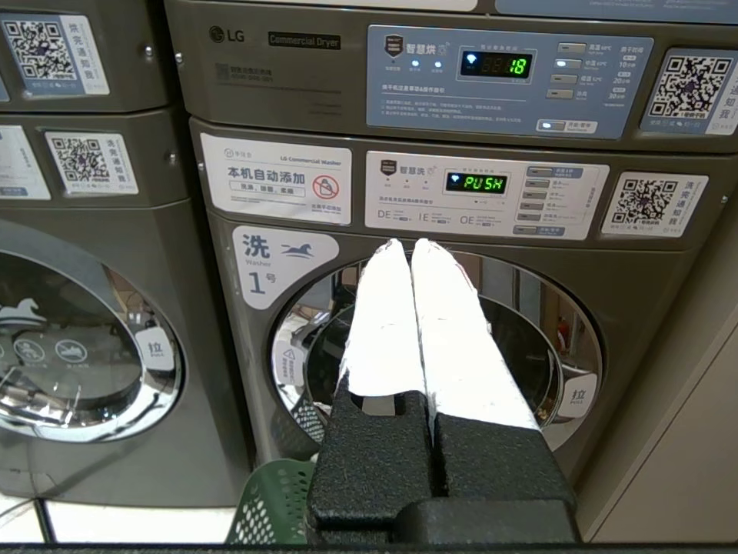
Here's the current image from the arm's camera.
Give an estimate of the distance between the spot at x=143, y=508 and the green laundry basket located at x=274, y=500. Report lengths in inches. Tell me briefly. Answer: About 18.7 inches apart.
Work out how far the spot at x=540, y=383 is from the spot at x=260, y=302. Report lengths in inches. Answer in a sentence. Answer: That's roughly 18.3 inches.
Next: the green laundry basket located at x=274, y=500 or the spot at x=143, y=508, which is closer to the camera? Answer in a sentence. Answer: The green laundry basket located at x=274, y=500 is closest.
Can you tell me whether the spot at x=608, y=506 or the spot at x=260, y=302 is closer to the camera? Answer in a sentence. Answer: It's the spot at x=260, y=302.
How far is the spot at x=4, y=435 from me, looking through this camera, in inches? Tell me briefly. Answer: Approximately 41.1 inches.
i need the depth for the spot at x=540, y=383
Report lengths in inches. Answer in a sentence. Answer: The depth is 31.9 inches.
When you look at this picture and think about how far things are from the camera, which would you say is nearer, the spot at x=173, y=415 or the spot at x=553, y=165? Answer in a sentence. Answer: The spot at x=553, y=165 is closer to the camera.
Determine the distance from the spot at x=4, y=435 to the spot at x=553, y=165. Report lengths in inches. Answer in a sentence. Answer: My estimate is 46.5 inches.
